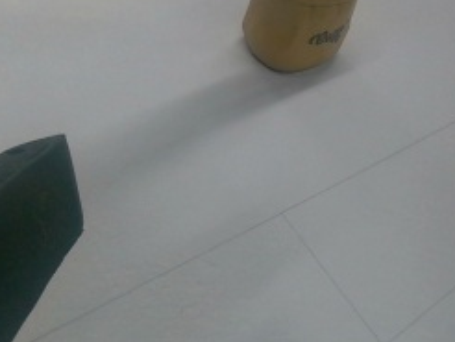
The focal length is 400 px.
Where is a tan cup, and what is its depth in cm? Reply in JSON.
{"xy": [298, 13], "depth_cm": 27.9}
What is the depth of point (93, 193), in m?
0.235
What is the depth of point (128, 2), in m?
0.344
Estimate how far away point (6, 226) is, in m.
0.065
